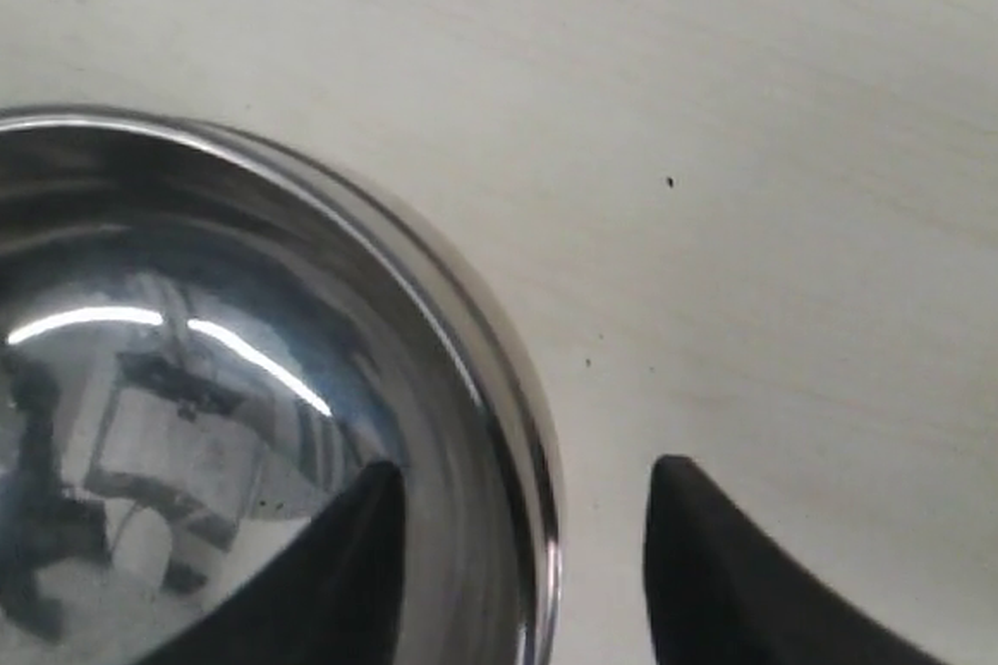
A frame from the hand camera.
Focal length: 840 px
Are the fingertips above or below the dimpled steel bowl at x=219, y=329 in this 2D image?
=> Below.
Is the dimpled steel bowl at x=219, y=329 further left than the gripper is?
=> Yes.
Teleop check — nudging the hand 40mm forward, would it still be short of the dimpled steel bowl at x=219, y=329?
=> Yes.
